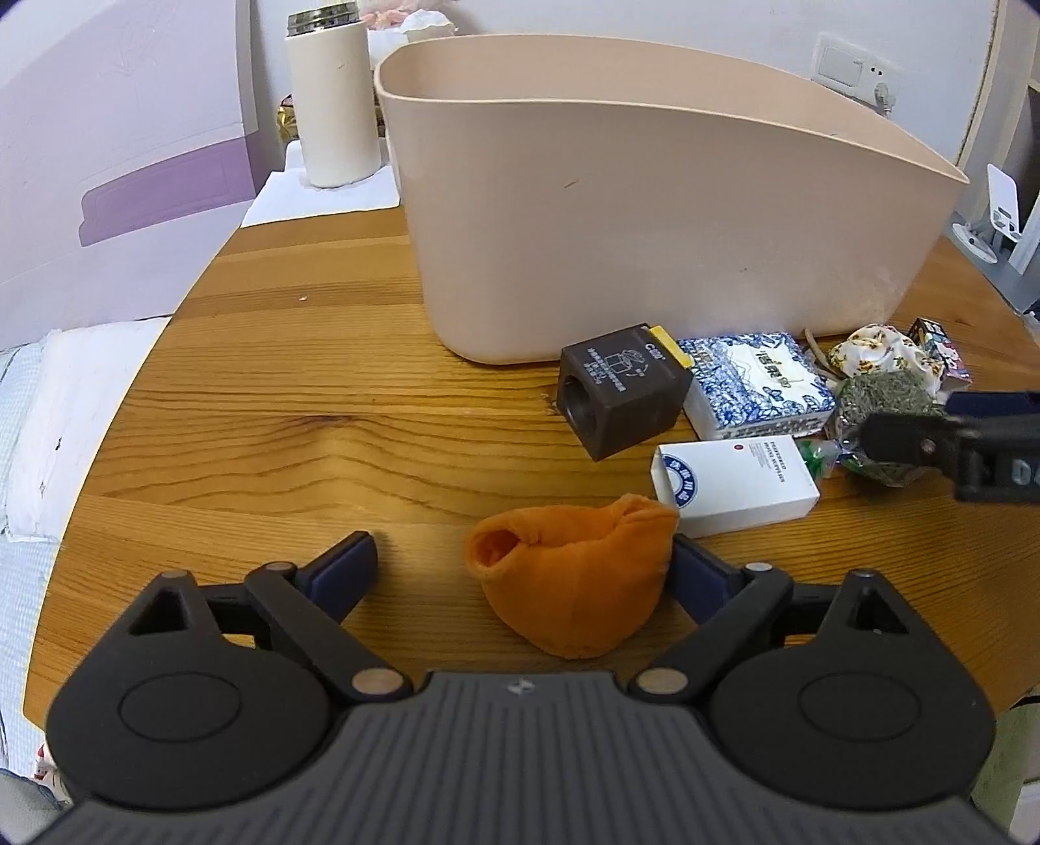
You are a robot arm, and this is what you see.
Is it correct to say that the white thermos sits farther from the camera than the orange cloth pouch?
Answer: yes
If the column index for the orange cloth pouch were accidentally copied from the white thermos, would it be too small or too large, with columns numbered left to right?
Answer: too small
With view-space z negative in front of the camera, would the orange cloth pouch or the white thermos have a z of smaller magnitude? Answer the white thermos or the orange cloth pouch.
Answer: the orange cloth pouch
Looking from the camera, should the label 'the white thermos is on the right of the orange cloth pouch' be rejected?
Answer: yes
